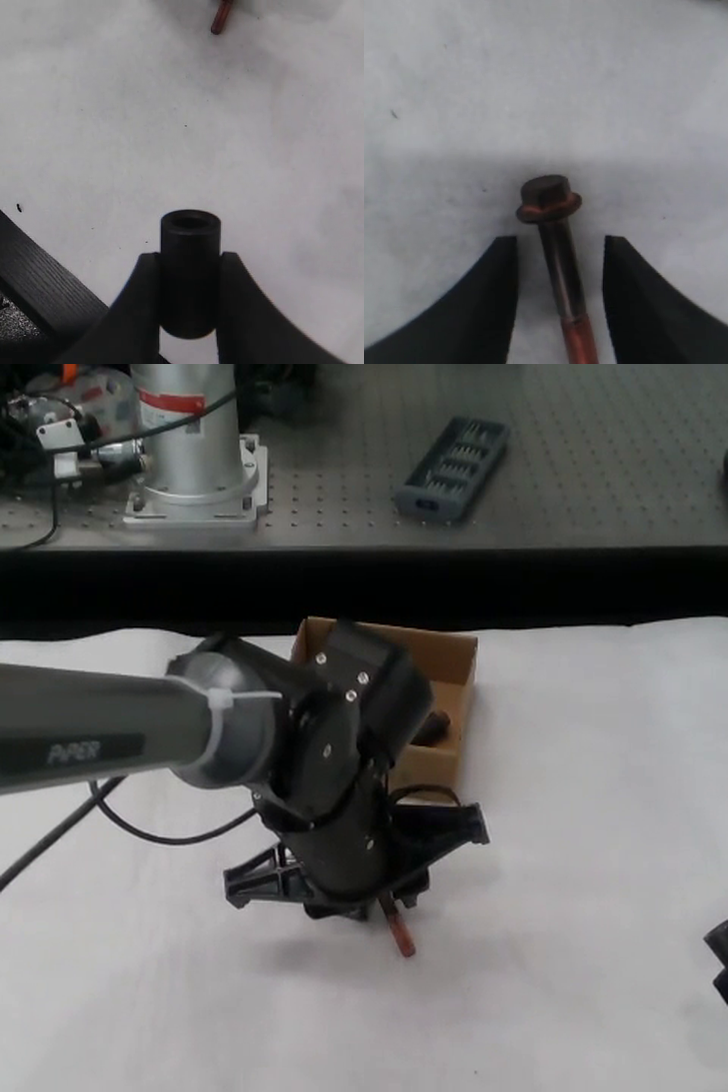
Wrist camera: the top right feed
From the camera, how far is the rusty flanged bolt @ (550, 199)? I need it in centimeters.
Answer: 11.0 cm
Identify whichever of point (697, 340) and point (539, 31) lies farther from the camera.
Answer: point (539, 31)
What's the camera's distance to point (636, 108)? I need it in centimeters.
Answer: 12.9 cm
